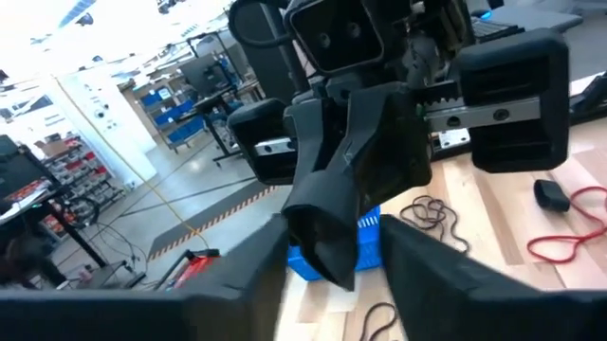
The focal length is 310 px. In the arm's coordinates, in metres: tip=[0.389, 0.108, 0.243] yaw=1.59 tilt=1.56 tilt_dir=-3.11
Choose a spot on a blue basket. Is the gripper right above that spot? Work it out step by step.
Blue basket: at (370, 259)
Where the gripper would land: (334, 226)
Offset right in the picture ≈ -0.017 m (measured in the arm's xy plane; from this camera angle, the point appears right of the landing spot)
Offset up in the picture ≈ 0.255 m (measured in the arm's xy plane; from this camera angle, the point appears below the landing spot)
Picture right, in the arm's axes = (cos(yaw), sin(yaw)) = (cos(1.59), sin(1.59)) = (-0.019, 1.000)
Picture up, in the arm's axes = (-sin(yaw), cos(yaw)) = (-1.000, -0.019)
Move = offset right × picture right + offset up × picture up = -0.017 × (-0.019, 1.000) + 0.255 × (-1.000, -0.019) = (-0.255, -0.022) m
Goal = tip + move = (0.389, 0.108) + (-0.255, -0.022) = (0.134, 0.086) m
Distance to move = √((-0.255)² + (-0.022)²) = 0.256 m
Lined up (within 0.02 m)? 0.256 ≥ 0.02, so no
